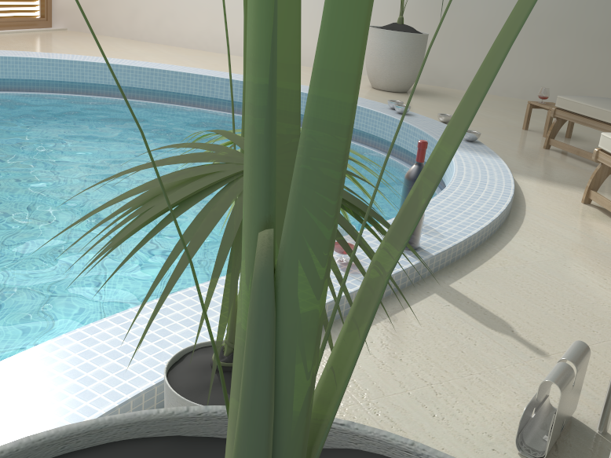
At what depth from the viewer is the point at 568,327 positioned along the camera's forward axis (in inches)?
96.1

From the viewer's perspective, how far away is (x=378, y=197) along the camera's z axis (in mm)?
4568

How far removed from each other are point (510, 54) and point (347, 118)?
8.32 m

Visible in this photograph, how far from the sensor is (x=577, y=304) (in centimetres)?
264

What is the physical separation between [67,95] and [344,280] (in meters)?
6.76

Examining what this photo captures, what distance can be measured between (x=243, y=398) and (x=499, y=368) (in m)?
1.95

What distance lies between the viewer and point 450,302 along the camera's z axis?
253cm

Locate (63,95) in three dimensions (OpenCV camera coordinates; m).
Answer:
(-2.27, -1.25, 6.56)

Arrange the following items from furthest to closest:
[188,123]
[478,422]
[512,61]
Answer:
[512,61] > [188,123] > [478,422]

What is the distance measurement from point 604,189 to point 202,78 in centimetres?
380

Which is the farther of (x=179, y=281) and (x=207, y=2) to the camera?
(x=207, y=2)

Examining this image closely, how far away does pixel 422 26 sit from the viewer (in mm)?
8156

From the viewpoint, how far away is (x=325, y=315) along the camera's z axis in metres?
0.88

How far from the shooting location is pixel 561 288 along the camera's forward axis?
276 cm

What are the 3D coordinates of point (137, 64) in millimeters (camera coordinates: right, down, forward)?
(-1615, -1584, 6687)

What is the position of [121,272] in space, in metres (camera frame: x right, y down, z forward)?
(-0.80, 0.19, 3.08)

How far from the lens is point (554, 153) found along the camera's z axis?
5291 mm

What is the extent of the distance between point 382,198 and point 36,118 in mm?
2919

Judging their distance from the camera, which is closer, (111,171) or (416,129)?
(111,171)

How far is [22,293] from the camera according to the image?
281cm

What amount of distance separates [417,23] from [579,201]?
185 inches

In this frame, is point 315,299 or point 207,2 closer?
point 315,299

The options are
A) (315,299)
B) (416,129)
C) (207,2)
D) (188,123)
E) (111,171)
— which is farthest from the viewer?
(207,2)
